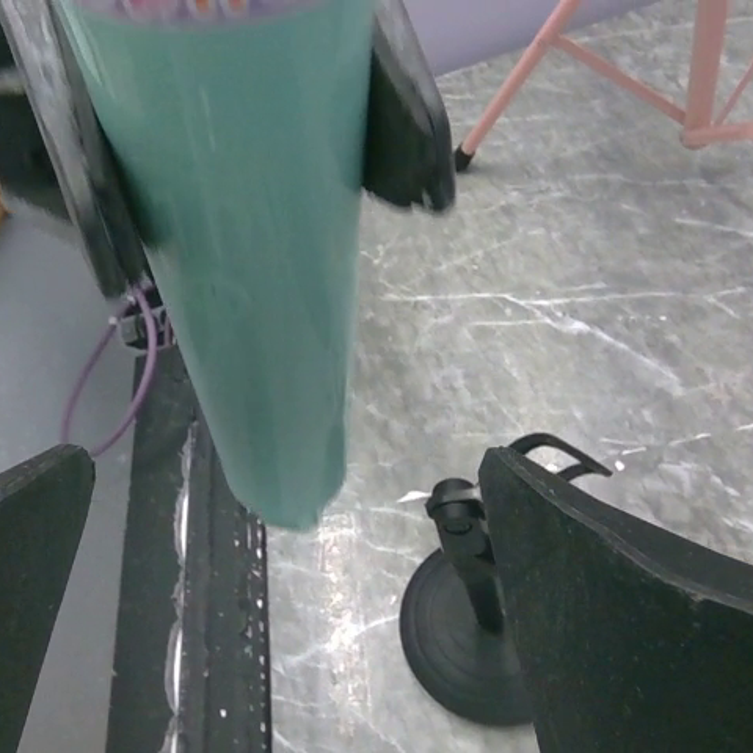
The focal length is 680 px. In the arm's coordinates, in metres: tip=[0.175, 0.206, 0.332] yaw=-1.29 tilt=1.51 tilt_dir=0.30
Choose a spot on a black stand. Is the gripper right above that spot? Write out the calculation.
Black stand: pixel (455, 636)
Spot straight below the gripper: (282, 458)
Offset right in the picture ≈ -0.008 m, ignoring height (the point only appears right of the landing spot because of the viewpoint)
Offset up in the picture ≈ 0.046 m, ignoring height (the point only appears below the landing spot because of the viewpoint)
Picture right, in the arm's axes = (cos(yaw), sin(yaw)) = (cos(-1.29), sin(-1.29)) = (0.277, -0.961)
Picture up, in the arm's axes = (-sin(yaw), cos(yaw)) = (0.961, 0.277)
Move = offset right * picture right + offset up * picture up = -0.008 * (0.277, -0.961) + 0.046 * (0.961, 0.277) = (0.042, 0.020) m
Goal = tip + move = (0.175, 0.206) + (0.042, 0.020) = (0.217, 0.226) m
Length of the move = sqrt(0.042^2 + 0.020^2) = 0.047 m
Lined up (within 0.02 m)? 0.047 >= 0.02, so no
